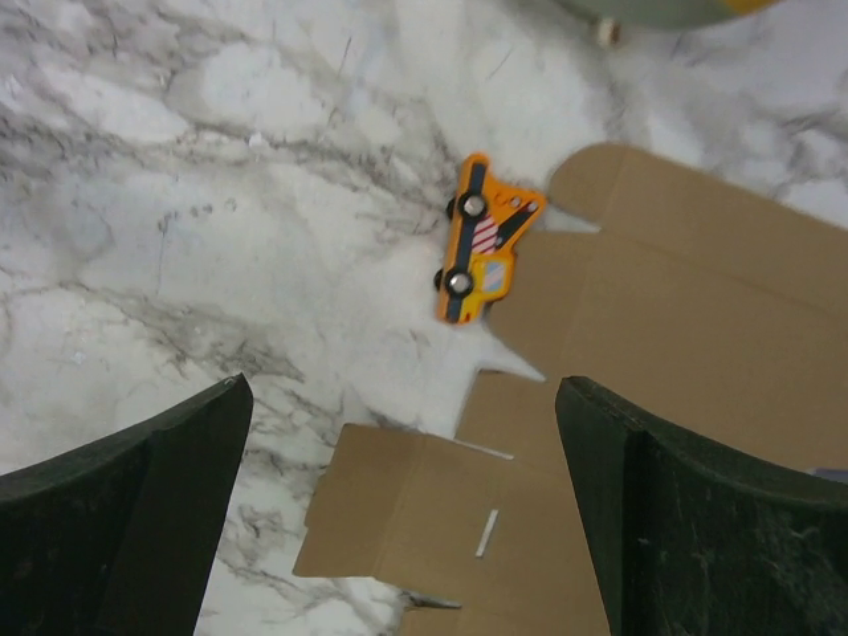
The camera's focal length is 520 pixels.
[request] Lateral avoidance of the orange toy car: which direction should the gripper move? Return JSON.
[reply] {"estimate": "left"}
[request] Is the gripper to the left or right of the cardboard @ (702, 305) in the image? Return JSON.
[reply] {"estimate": "left"}
